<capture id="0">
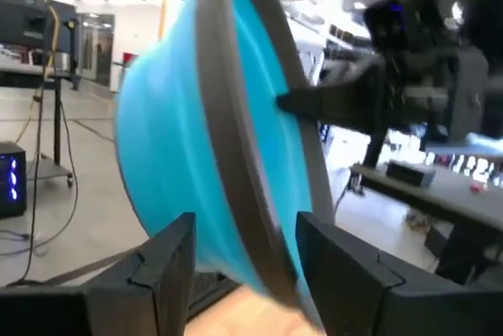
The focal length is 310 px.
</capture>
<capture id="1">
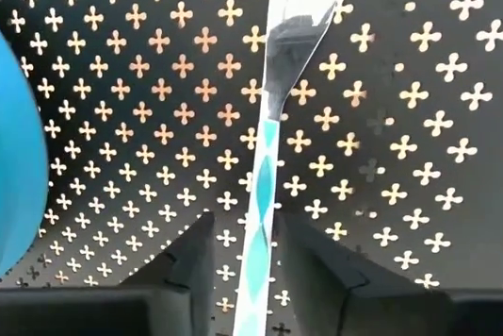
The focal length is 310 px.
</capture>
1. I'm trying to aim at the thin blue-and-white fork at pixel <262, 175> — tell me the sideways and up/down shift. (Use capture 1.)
5 mm to the right, 18 mm up
